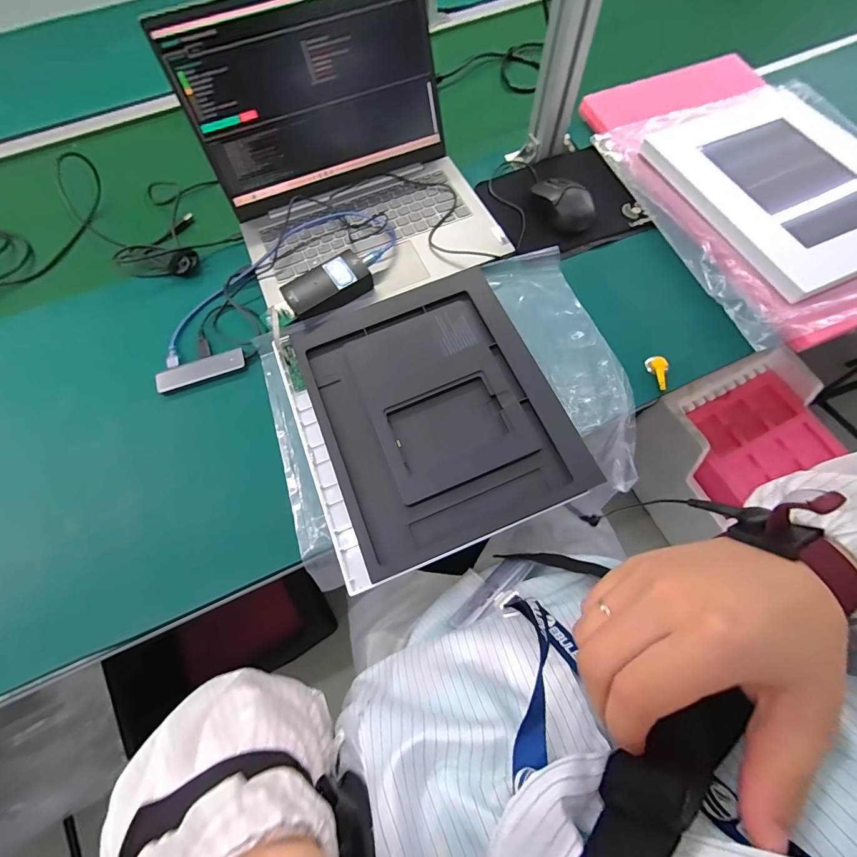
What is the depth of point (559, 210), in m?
0.52
